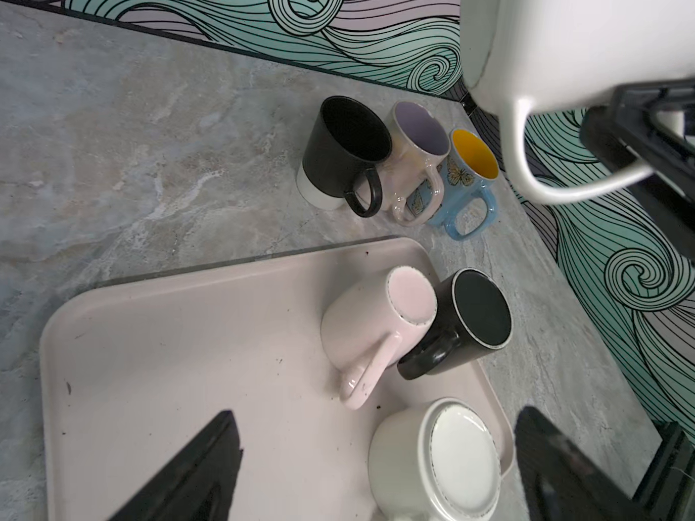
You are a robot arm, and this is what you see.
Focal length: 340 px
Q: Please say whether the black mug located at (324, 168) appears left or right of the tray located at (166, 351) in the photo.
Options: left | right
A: right
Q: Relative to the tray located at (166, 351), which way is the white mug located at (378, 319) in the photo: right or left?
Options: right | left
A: right
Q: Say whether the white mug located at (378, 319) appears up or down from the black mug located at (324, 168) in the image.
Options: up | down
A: down
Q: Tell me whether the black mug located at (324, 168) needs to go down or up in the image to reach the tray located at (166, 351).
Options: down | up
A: down
